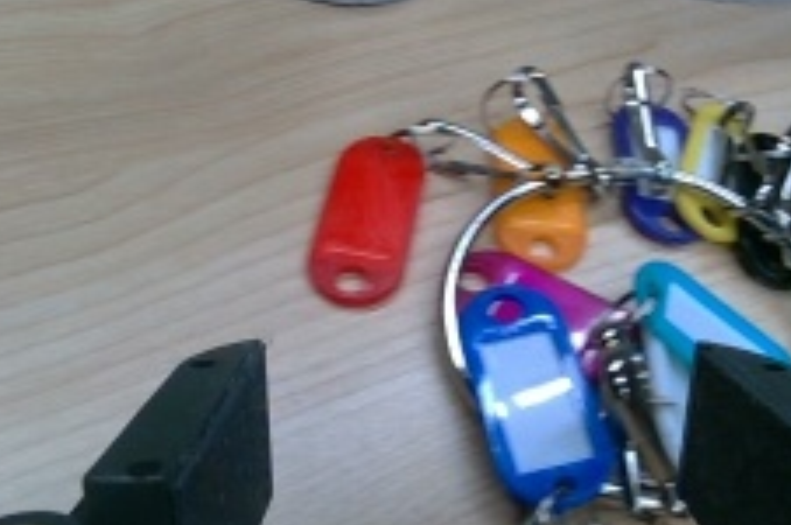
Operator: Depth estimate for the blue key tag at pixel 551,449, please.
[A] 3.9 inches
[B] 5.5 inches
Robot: B
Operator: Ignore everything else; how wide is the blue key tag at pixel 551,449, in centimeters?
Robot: 2.1 centimeters
